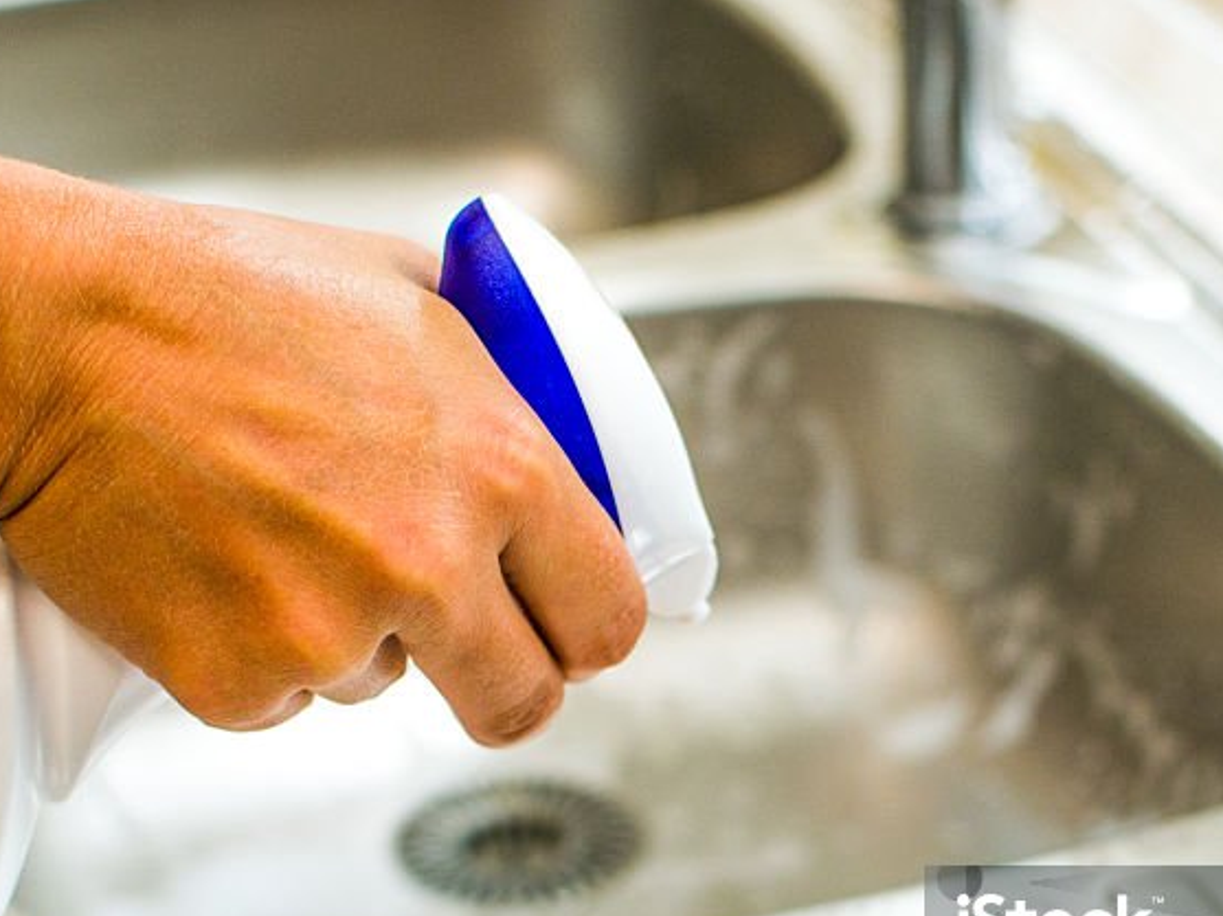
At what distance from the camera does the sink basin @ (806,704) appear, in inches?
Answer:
45.3 inches
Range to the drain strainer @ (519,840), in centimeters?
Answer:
111.0 centimeters
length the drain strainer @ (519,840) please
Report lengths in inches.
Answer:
2.9 inches
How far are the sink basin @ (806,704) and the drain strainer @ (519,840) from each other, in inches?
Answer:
4.2 inches
